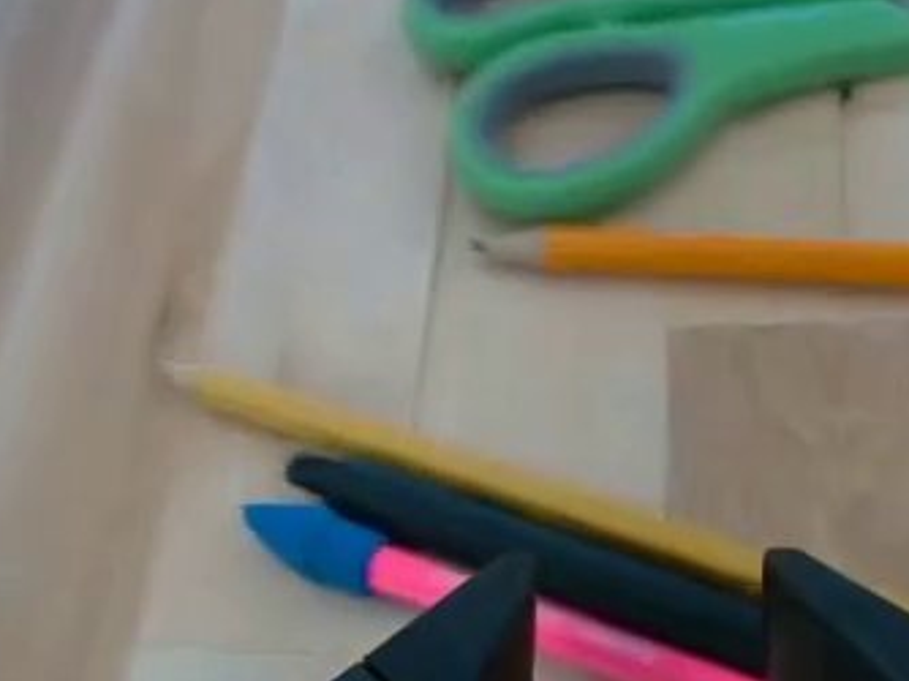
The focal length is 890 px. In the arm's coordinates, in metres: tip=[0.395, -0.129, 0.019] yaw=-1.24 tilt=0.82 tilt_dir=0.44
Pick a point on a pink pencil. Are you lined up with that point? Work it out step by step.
Pink pencil: pixel (594, 636)
Going straight down, the gripper lands at: (660, 634)
Gap right in the picture ≈ -0.009 m
Gap up in the picture ≈ 0.000 m
Picture right, in the arm's axes = (cos(yaw), sin(yaw)) = (cos(-1.24), sin(-1.24)) = (0.325, -0.946)
Picture up, in the arm's axes = (-sin(yaw), cos(yaw)) = (0.946, 0.325)
Move = gap right × picture right + gap up × picture up = -0.009 × (0.325, -0.946) + 0.000 × (0.946, 0.325) = (-0.003, 0.009) m
Target = tip + move = (0.395, -0.129) + (-0.003, 0.009) = (0.392, -0.120) m
Distance to move = √((-0.003)² + 0.009²) = 0.009 m
Lined up (within 0.02 m)? 0.009 < 0.02, so yes
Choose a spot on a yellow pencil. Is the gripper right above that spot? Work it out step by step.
Yellow pencil: pixel (515, 491)
Going straight down, the gripper lands at: (660, 634)
Gap right in the picture ≈ -0.022 m
Gap up in the picture ≈ 0.023 m
Picture right, in the arm's axes = (cos(yaw), sin(yaw)) = (cos(-1.24), sin(-1.24)) = (0.325, -0.946)
Picture up, in the arm's axes = (-sin(yaw), cos(yaw)) = (0.946, 0.325)
Move = gap right × picture right + gap up × picture up = -0.022 × (0.325, -0.946) + 0.023 × (0.946, 0.325) = (0.015, 0.028) m
Target = tip + move = (0.395, -0.129) + (0.015, 0.028) = (0.410, -0.101) m
Distance to move = √(0.015² + 0.028²) = 0.032 m
Lined up (within 0.02 m)? 0.032 ≥ 0.02, so no
